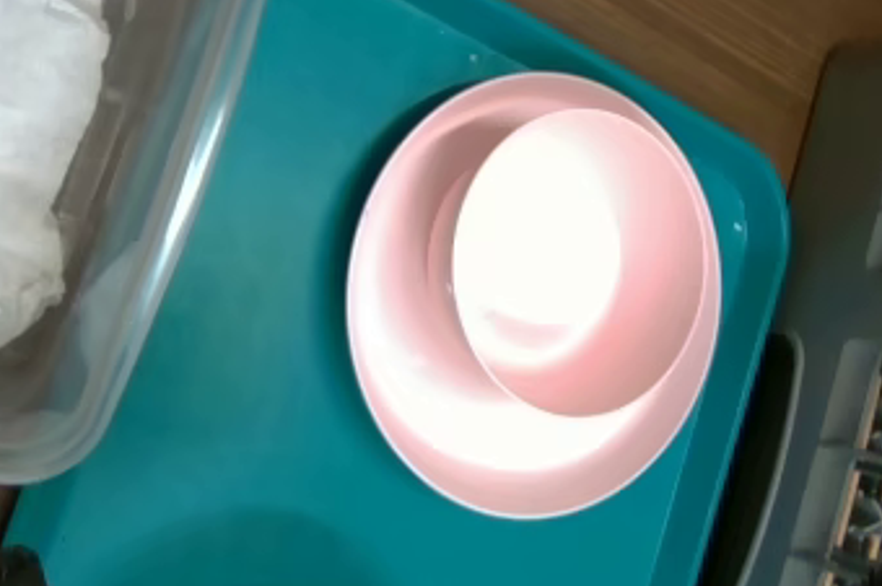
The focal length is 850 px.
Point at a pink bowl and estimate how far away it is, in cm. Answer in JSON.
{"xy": [584, 232], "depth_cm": 38.0}
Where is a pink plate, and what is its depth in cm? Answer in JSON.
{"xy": [525, 462], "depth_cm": 36.7}
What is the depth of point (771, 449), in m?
0.41
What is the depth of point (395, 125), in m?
0.34
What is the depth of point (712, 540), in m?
0.42
